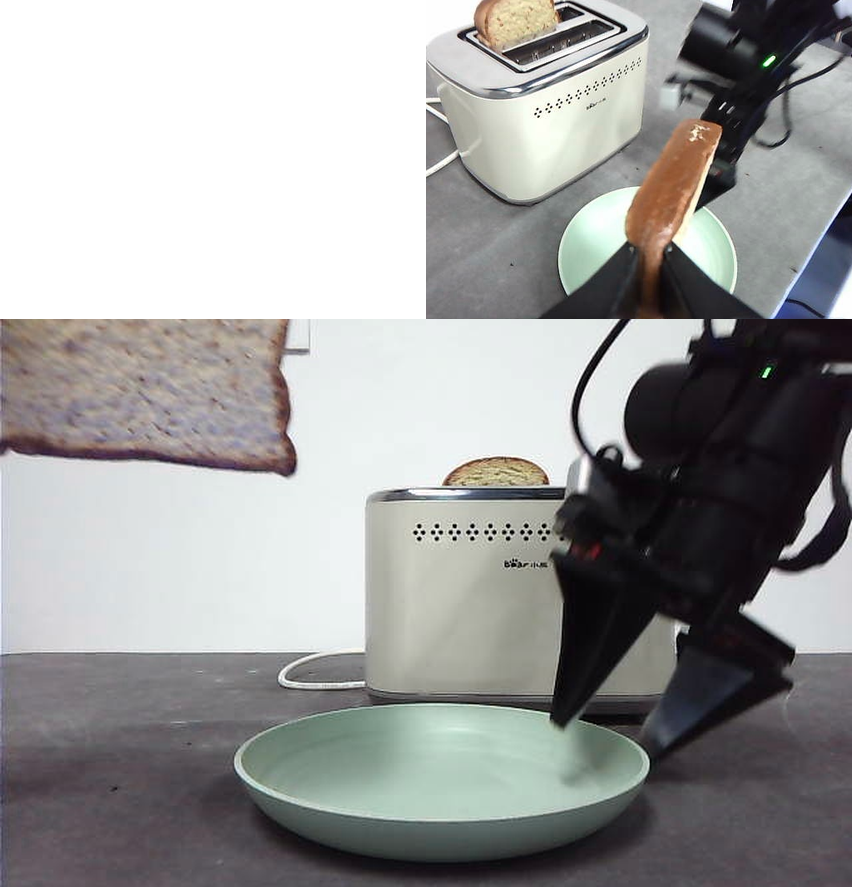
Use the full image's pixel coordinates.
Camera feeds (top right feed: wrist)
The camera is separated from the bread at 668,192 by 13 cm.
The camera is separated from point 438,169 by 52 cm.
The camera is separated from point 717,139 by 16 cm.
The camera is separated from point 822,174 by 57 cm.
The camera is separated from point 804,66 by 81 cm.
